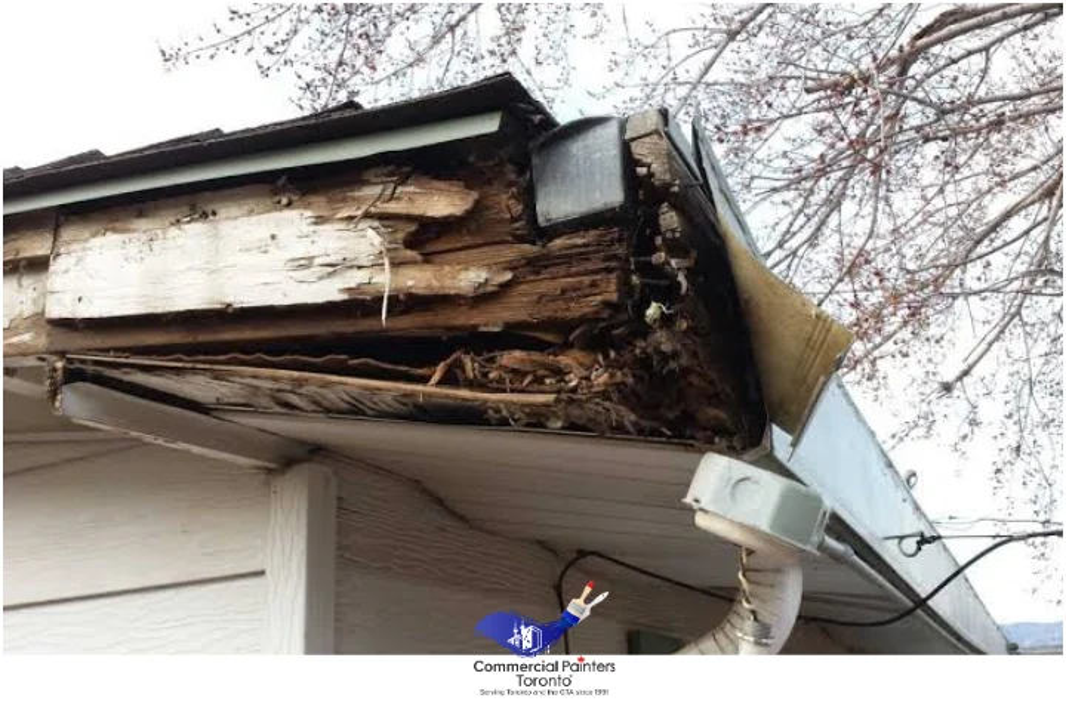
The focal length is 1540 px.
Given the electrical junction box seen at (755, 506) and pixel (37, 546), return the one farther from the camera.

Pixel (37, 546).

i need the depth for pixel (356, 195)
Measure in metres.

~1.235 m.

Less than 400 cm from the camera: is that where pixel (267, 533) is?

Yes.

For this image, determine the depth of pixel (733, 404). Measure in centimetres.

~124.9 cm.

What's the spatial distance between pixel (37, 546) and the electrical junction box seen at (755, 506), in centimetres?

~83.1 cm.

